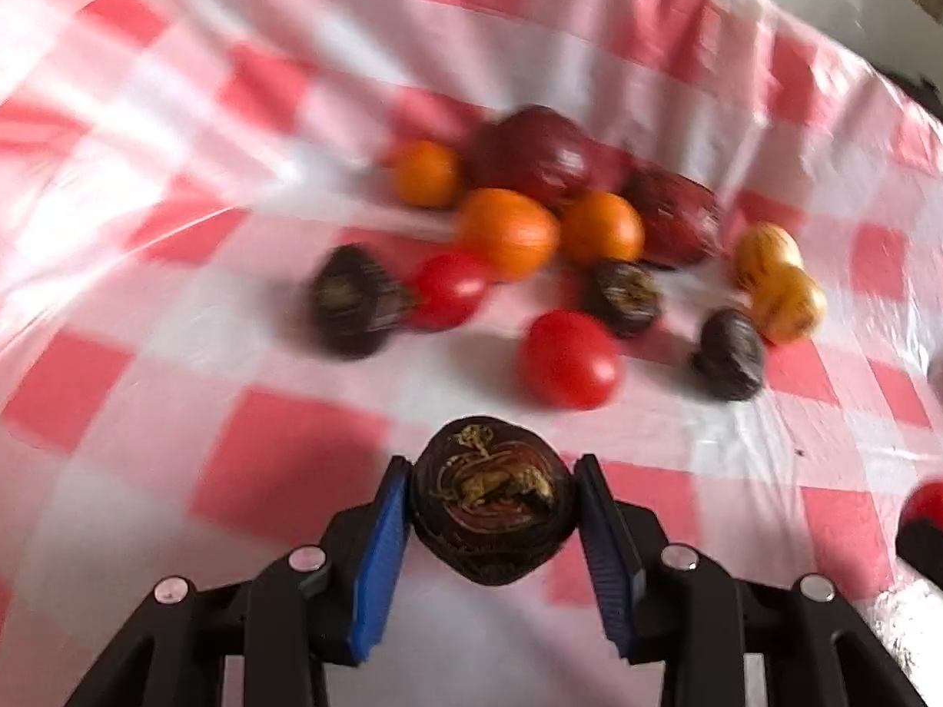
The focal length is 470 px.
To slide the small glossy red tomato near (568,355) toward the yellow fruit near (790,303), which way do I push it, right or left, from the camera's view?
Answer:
Right.
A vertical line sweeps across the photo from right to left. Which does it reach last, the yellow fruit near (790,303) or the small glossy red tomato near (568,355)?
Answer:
The small glossy red tomato.
